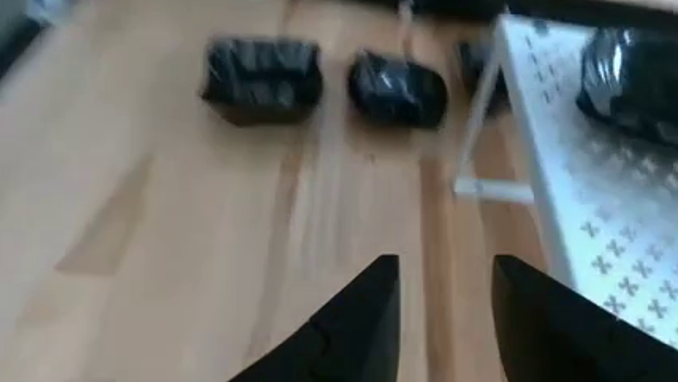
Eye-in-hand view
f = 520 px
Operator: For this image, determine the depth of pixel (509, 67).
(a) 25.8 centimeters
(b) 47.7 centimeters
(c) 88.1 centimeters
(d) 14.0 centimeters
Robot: a
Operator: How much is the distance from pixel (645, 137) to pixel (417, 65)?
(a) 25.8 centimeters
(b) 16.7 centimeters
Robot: a
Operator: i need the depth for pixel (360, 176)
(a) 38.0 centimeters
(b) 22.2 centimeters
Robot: a
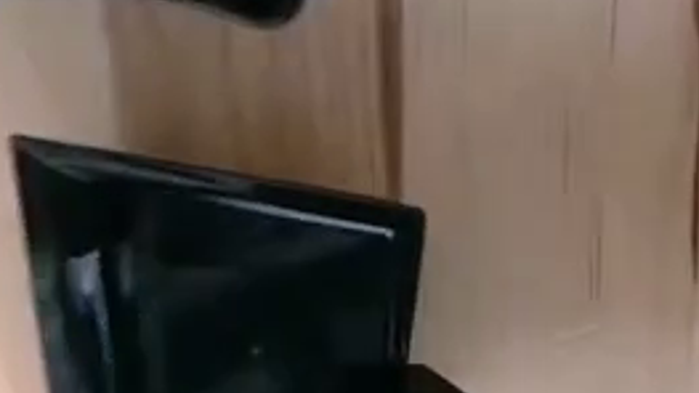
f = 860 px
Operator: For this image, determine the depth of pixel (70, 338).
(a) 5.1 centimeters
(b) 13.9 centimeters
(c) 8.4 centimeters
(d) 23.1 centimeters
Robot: b
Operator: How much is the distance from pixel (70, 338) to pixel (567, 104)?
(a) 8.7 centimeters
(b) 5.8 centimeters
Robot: a
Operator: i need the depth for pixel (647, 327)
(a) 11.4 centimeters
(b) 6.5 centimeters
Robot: a
